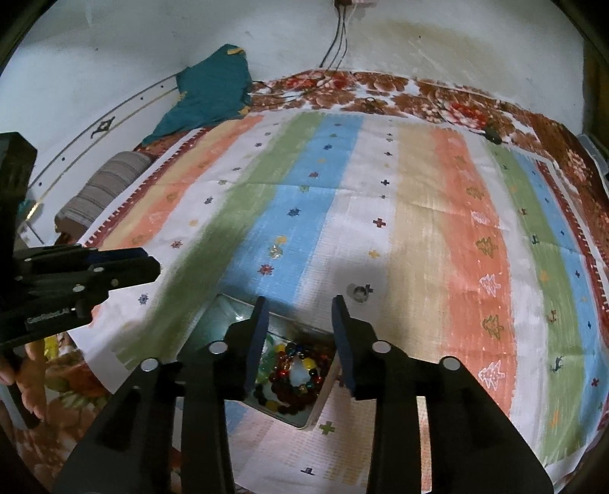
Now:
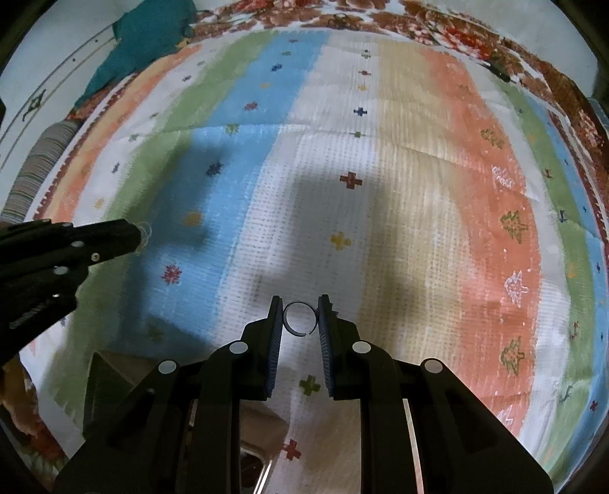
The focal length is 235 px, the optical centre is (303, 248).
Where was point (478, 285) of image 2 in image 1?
[459, 280]
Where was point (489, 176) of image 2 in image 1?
[468, 218]
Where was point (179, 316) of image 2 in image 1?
[270, 293]
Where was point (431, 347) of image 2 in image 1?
[429, 310]
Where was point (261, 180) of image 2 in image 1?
[327, 221]
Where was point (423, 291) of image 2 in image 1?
[422, 281]
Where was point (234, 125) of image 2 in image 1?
[306, 187]
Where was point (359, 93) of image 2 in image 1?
[385, 169]
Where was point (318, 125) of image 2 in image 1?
[359, 191]
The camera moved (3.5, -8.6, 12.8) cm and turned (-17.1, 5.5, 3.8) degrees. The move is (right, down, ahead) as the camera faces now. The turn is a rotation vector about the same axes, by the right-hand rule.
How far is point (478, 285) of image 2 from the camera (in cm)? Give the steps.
Match in image 1: (459, 280)
Lens distortion: too large to triangulate
Depth ≈ 16.1 cm
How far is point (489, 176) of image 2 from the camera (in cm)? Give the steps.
Match in image 1: (468, 218)
Lens distortion: too large to triangulate
Depth ≈ 19.5 cm
